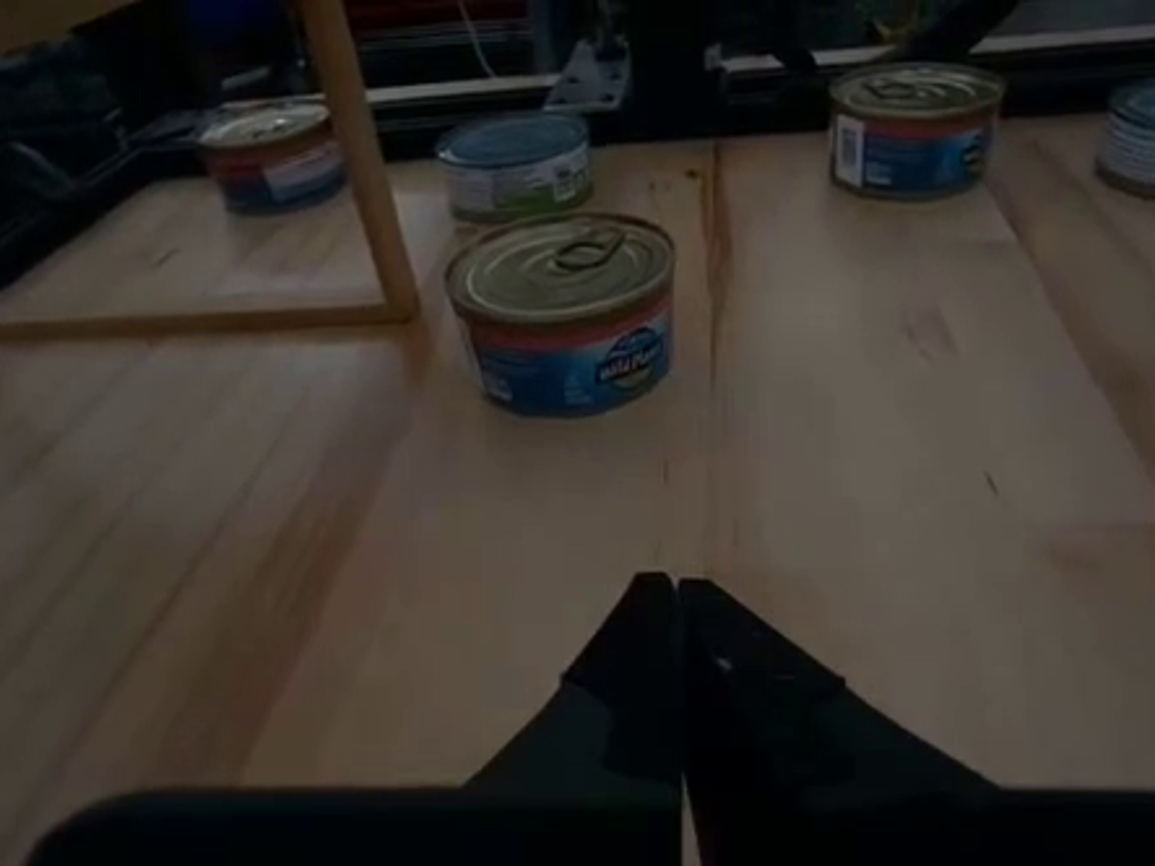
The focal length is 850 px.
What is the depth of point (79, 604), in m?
0.255
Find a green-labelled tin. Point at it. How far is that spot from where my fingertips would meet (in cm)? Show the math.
Where the fingertips would meet: at (690, 622), depth ≈ 11.0 cm
Green-labelled tin: at (516, 157), depth ≈ 43.7 cm
Ahead = object depth - fingertip depth = 43.7 - 11.0 = 32.7 cm
Right of the fingertips ≈ -6.0 cm
Down from the fingertips ≈ -18.5 cm
Distance = √(ahead² + right² + down²) = √(32.7² + (-6.0)² + (-18.5)²) = 38.0 cm
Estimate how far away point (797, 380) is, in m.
0.310
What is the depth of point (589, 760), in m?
0.061
